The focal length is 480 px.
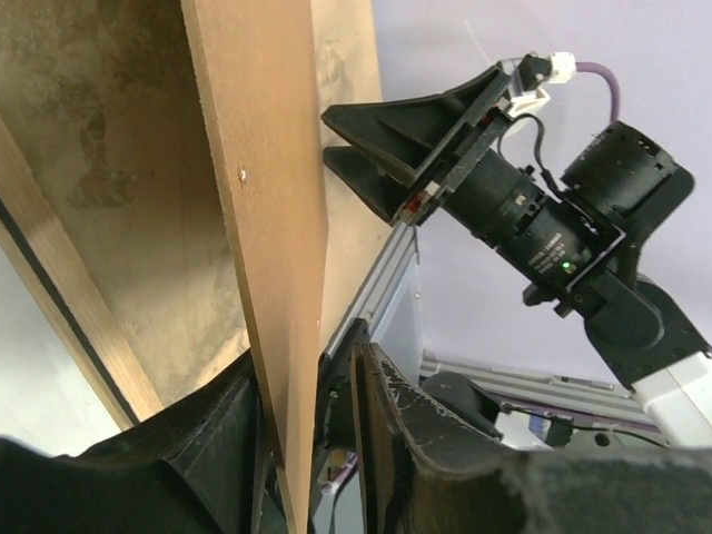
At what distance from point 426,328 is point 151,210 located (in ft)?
1.917

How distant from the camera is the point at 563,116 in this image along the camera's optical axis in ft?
1.644

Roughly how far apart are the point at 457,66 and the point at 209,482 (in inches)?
20.42

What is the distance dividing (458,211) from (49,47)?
25.9cm

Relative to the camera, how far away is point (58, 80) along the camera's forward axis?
186 mm

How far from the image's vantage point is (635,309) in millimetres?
311

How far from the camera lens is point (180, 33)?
241 mm

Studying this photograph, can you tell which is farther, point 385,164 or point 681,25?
point 681,25

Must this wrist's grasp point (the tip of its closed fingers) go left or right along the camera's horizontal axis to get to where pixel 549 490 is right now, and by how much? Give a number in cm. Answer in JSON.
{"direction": "right", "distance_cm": 2.5}

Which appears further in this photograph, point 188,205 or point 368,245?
point 368,245

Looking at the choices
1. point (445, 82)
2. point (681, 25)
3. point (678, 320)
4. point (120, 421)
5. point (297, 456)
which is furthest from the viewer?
point (445, 82)

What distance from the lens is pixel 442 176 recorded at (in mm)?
321

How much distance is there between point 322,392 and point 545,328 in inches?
14.93

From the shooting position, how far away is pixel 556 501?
31 millimetres

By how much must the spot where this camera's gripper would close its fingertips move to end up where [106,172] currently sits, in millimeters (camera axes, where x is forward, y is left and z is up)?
(63, 100, 69)

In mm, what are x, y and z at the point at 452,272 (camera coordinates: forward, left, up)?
(683, -135, -7)

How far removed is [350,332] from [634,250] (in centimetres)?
26.8

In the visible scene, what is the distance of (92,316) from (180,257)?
0.218ft

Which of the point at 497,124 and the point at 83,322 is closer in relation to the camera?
the point at 83,322

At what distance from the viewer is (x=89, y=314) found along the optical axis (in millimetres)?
200

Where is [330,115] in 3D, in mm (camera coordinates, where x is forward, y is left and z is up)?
(318, 17, 101)

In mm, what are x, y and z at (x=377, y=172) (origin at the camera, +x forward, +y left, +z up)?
(395, -17, 77)

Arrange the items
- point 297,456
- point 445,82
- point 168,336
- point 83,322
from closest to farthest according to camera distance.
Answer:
point 297,456 < point 83,322 < point 168,336 < point 445,82

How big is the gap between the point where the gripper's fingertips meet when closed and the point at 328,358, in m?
0.317

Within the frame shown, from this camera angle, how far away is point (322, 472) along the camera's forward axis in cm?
45.5

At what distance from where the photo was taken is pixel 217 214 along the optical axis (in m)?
0.285

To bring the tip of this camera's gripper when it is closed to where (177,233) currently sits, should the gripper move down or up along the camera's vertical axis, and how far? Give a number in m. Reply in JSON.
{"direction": "up", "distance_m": 0.045}
